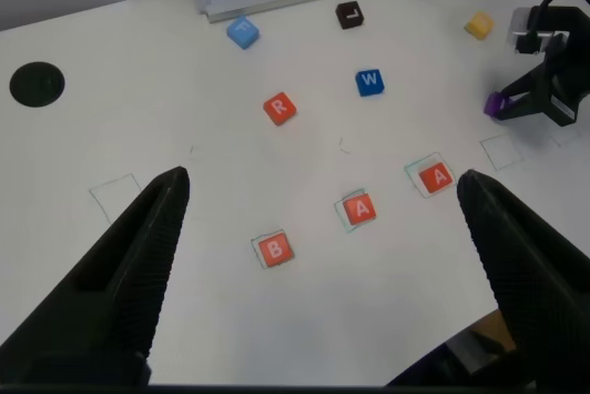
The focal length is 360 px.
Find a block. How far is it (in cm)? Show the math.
Pixel: (244, 32)
Edge pixels: (233, 22), (253, 43)
Size in pixels = √((253 − 233)² + (43 − 22)²) = 29 px
Real size ≈ 3.6 cm
Distance from the camera = focal length × real size ÷ size in pixels = 360 × 3.6 ÷ 29 = 44.7 cm
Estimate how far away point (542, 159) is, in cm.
50.3
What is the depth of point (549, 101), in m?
0.402
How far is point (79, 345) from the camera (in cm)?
7.0
